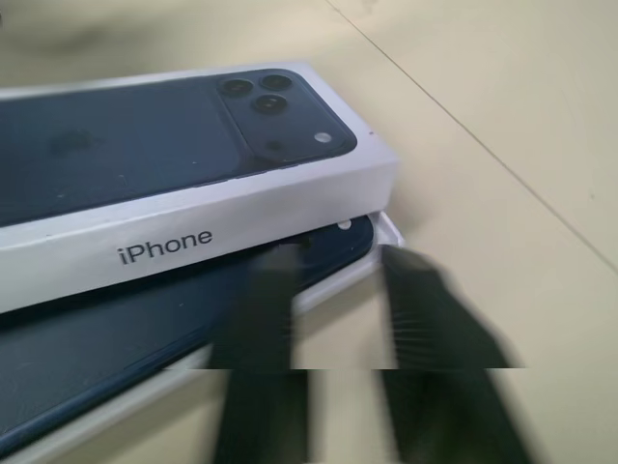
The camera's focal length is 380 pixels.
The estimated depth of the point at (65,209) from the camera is 107 millimeters.
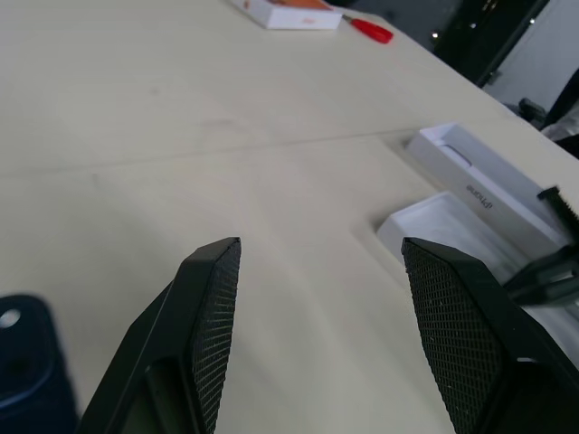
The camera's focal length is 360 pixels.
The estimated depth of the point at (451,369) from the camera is 74 millimeters.
